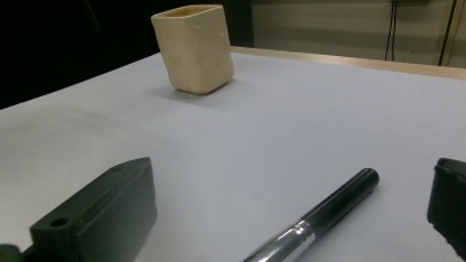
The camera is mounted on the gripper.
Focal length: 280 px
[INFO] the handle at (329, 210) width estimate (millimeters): 16
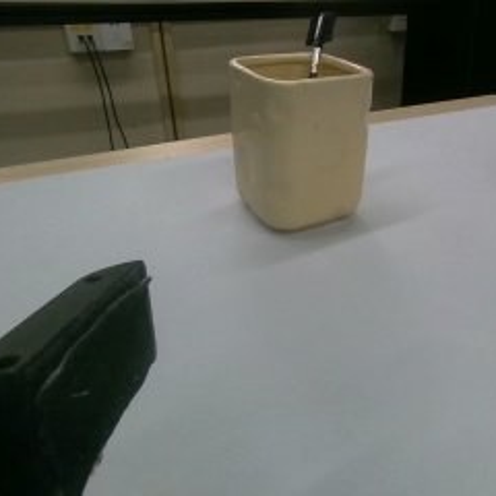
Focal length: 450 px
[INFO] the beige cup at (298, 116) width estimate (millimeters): 95
